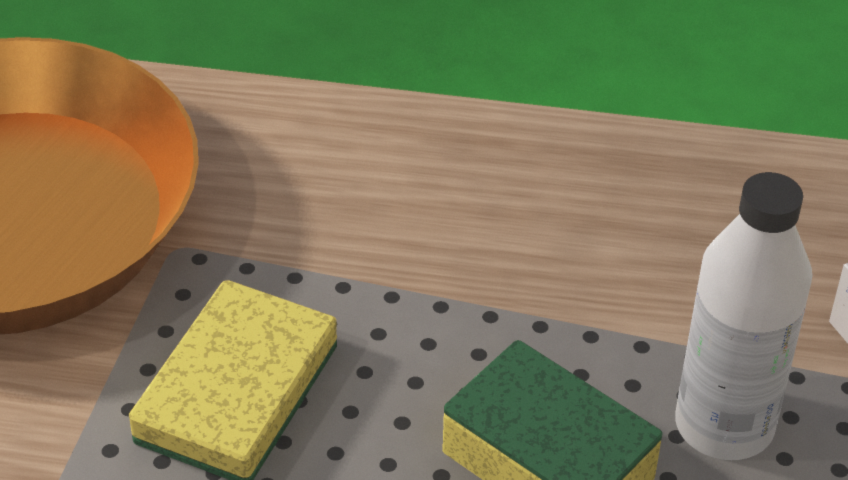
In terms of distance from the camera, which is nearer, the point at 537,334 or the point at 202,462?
the point at 202,462

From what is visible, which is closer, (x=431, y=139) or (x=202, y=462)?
(x=202, y=462)

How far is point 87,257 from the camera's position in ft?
3.725

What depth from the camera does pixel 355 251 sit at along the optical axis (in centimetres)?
114.8

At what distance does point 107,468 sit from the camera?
40.56 inches

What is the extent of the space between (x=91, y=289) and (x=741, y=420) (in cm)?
37.1

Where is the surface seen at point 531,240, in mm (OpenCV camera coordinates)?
(66, 0, 1157)

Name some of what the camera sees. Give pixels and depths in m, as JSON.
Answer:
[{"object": "bottle", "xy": [745, 324], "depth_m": 0.961}]

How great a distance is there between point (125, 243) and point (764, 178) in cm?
40.9

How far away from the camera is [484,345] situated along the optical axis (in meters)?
1.096

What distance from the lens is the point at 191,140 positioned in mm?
1150

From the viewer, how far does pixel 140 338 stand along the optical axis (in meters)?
1.096

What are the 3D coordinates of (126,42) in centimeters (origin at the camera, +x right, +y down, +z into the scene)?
(-38.8, -25.7, 244.8)

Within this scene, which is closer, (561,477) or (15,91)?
(561,477)

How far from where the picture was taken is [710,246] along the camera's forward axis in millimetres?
973

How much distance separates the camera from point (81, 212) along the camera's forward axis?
3.812 feet

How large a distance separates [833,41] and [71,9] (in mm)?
1008

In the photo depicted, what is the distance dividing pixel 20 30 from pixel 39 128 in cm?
129.4
